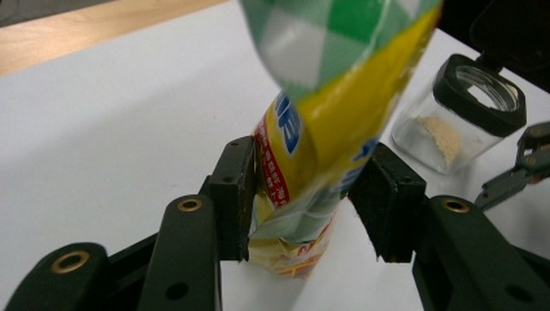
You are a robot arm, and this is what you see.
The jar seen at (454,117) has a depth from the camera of 23 cm.
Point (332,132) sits 7 cm from the camera.
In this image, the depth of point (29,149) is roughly 19 cm.
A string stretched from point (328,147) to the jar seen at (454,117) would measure 21 cm.
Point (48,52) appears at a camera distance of 27 cm.
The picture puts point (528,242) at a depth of 26 cm.
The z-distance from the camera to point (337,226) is 22 cm.
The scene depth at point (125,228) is 18 cm.
